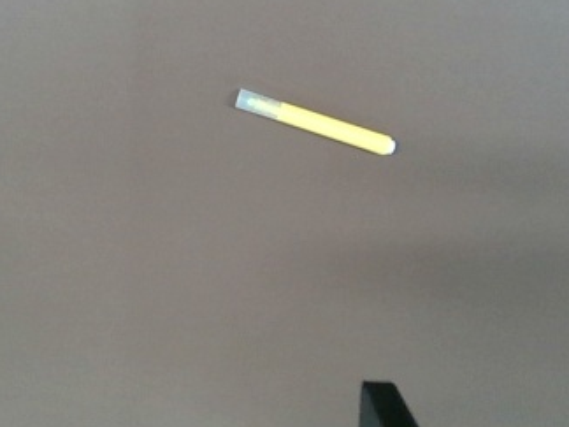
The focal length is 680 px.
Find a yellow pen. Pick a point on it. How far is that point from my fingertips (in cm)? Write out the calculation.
Where the fingertips would meet: at (168, 397), depth ≈ 16.4 cm
Yellow pen: at (315, 123), depth ≈ 54.2 cm
Forward = object depth - fingertip depth = 54.2 - 16.4 = 37.8 cm
Right of the fingertips ≈ 9.2 cm
Down from the fingertips ≈ -8.1 cm
Distance = √(forward² + right² + down²) = √(37.8² + 9.2² + (-8.1)²) = 39.7 cm
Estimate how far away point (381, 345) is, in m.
0.59
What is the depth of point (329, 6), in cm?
52.7
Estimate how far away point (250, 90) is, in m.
0.54
